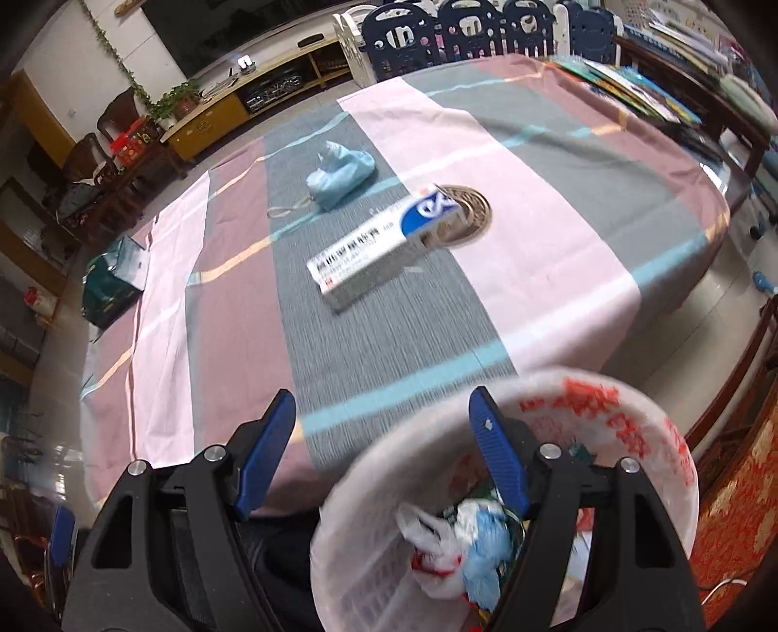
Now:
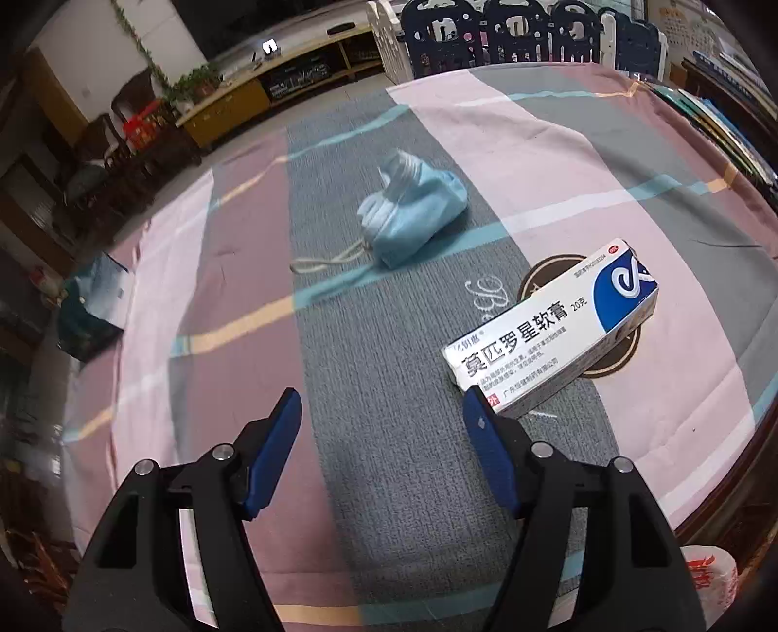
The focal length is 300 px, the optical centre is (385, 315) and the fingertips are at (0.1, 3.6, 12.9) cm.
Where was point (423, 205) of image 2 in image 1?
[342, 170]
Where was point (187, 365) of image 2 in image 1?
[199, 290]
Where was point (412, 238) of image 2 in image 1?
[336, 189]
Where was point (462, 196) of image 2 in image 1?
[370, 163]
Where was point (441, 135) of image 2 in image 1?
[369, 129]
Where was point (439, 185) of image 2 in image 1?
[352, 158]
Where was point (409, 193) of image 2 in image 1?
[334, 165]
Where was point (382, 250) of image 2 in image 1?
[320, 199]
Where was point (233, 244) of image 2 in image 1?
[229, 215]
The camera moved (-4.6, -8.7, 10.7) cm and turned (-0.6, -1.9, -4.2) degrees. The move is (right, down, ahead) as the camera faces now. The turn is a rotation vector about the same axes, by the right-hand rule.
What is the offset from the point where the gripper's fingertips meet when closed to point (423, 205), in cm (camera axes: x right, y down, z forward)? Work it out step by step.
In image 1: (342, 170)
Lens distortion: too large to triangulate
Depth ~ 17.2 cm
Right of the camera ~ 2.3 cm
Down from the camera ~ -6.6 cm
From the fingertips = (right, down, depth) - fingertips = (2.3, -6.6, 17.2) - (0.1, 3.6, 12.9) = (2.2, -10.2, 4.3) cm
Between the fingers? no
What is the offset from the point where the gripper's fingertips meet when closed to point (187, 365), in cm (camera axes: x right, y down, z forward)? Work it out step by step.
In image 1: (199, 290)
Lens distortion: too large to triangulate
Depth ~ 19.9 cm
Right of the camera ~ -15.8 cm
Down from the camera ~ 4.0 cm
From the fingertips = (right, down, depth) - fingertips = (-15.8, 4.0, 19.9) - (0.1, 3.6, 12.9) = (-15.9, 0.4, 7.0) cm
Between the fingers? no
